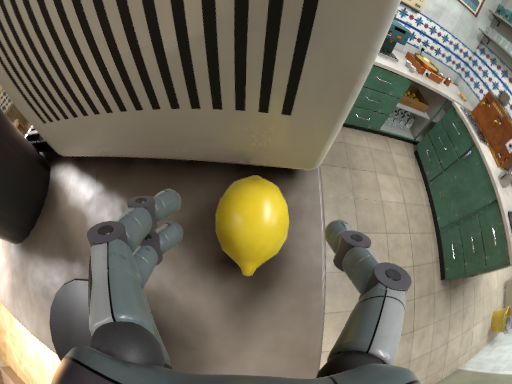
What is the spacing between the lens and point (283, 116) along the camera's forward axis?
0.119 m

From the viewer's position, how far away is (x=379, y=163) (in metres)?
1.769

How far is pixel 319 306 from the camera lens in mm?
141

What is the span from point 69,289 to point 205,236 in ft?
0.410

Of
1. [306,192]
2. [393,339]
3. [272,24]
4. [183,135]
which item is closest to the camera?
[393,339]

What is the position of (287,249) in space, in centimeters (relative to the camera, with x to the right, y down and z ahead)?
(2.6, 4.7, 16.2)

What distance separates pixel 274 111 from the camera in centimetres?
11.6

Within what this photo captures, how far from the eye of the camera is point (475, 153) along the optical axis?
95.9cm

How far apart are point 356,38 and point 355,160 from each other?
1928mm

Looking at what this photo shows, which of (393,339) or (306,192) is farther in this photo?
(306,192)

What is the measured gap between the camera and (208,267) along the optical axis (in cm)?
15.1

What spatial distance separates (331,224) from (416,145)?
252.3cm

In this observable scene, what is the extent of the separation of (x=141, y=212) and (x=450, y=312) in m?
2.542

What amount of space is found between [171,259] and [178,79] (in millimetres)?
133

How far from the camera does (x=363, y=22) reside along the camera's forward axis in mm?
58

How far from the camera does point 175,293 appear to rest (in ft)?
0.459

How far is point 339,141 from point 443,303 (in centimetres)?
198.6

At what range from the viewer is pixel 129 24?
6.1 centimetres

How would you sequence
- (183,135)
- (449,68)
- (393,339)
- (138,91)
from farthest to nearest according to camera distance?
(449,68), (183,135), (138,91), (393,339)

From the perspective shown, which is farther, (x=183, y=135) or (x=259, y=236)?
(x=183, y=135)

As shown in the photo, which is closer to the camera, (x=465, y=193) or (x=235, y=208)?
(x=235, y=208)

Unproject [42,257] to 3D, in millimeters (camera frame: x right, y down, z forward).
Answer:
(-245, 75, 131)

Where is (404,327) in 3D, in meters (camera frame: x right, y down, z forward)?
(1.226, 1.119, 1.097)
